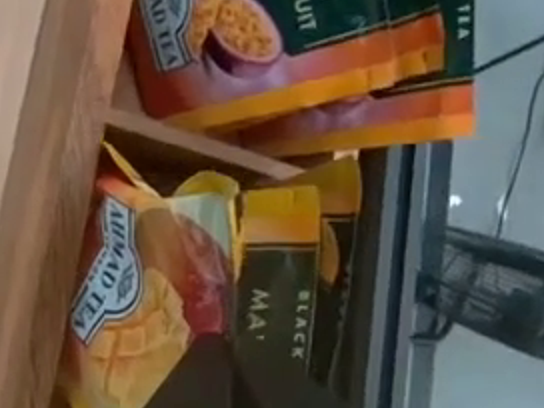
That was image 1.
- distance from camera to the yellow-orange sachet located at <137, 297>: 5.0 inches
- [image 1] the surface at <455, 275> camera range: 47.1 inches
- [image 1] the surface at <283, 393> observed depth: 3.2 inches
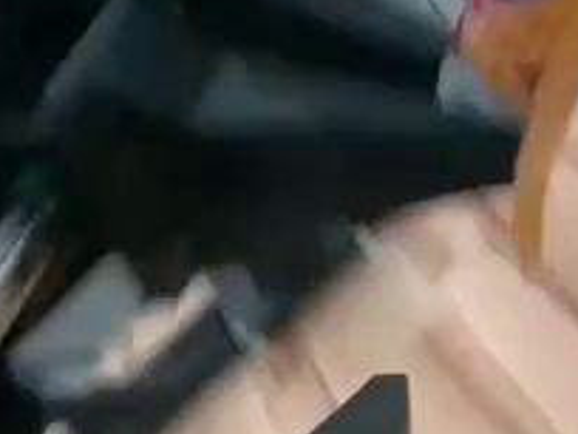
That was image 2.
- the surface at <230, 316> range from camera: 27.0 inches
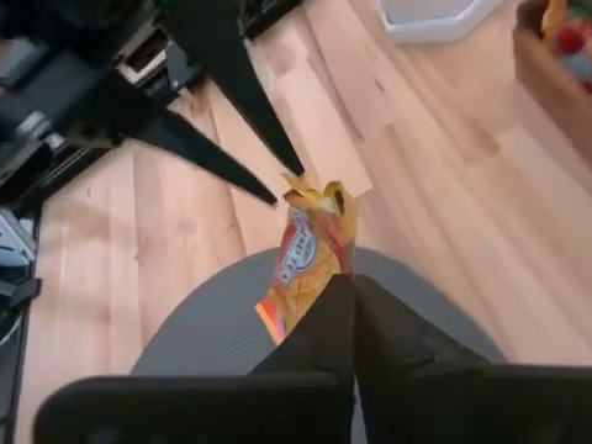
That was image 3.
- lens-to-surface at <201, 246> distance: 16.3 inches
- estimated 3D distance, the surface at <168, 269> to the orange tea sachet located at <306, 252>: 12.6 inches
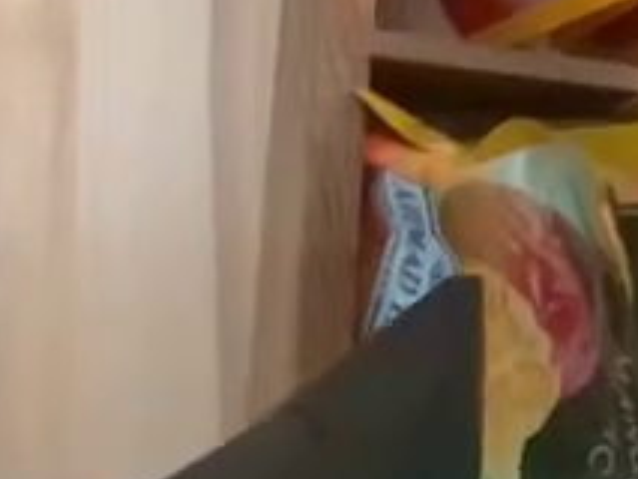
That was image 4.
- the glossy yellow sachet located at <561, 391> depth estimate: 4.9 inches
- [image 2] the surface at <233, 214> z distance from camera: 6.8 inches
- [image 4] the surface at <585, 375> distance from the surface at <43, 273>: 4.0 inches
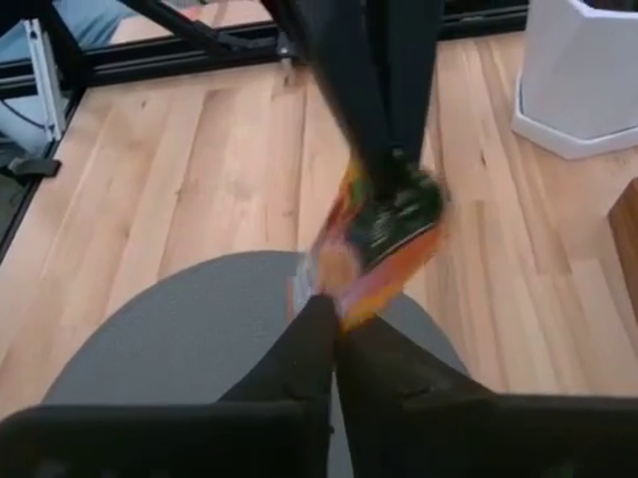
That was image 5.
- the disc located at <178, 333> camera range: 14.7 inches
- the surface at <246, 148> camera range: 19.5 inches
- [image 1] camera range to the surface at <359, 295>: 8.9 inches
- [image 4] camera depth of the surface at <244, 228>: 7.5 inches
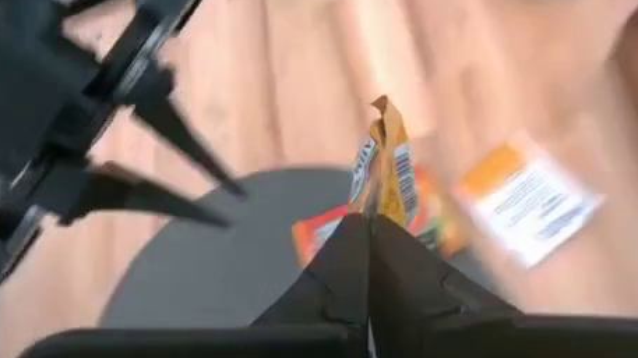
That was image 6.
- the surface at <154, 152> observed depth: 18.1 inches
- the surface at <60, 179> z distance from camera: 7.6 inches
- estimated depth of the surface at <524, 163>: 13.1 inches
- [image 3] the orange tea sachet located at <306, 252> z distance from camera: 5.5 inches
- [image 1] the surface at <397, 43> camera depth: 5.8 inches
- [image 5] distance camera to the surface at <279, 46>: 22.0 inches
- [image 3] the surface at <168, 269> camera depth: 16.8 inches
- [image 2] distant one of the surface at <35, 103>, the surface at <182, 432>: the surface at <182, 432>
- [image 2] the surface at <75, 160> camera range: 6.0 inches
